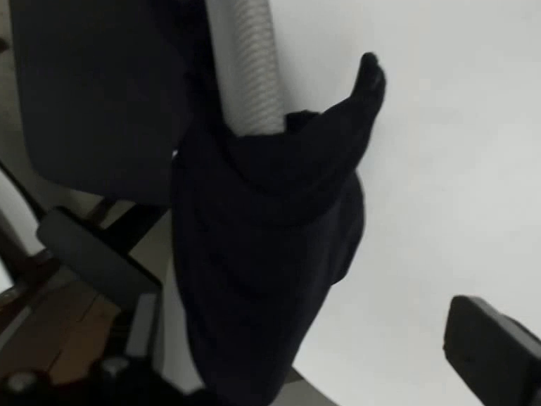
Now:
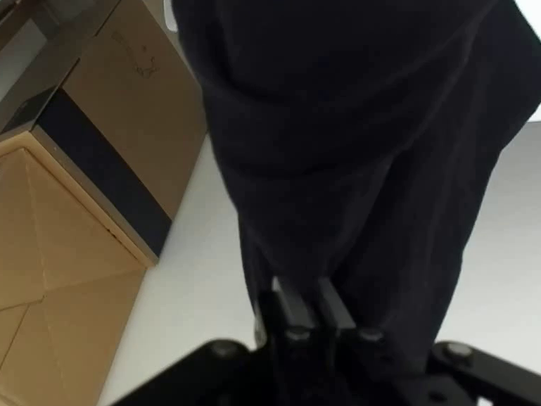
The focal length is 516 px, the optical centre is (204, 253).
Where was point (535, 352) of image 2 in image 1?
out of view
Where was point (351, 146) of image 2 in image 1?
moved
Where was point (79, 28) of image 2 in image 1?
[65, 306]
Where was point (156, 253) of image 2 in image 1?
out of view
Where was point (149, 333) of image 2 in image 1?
out of view
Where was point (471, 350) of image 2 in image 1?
on the gripper
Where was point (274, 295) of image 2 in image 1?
on the gripper
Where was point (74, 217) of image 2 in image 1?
out of view
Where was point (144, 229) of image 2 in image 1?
out of view
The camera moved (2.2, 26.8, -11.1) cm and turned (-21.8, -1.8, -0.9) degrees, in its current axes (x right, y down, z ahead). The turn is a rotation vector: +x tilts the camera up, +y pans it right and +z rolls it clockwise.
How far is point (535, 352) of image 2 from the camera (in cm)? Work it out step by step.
Same point in image 1: out of view, so can't triangulate
Depth by eye ≈ 82.9 cm
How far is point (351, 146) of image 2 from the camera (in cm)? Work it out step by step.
Same point in image 1: it moved, so can't triangulate
Depth by eye ≈ 13.9 cm
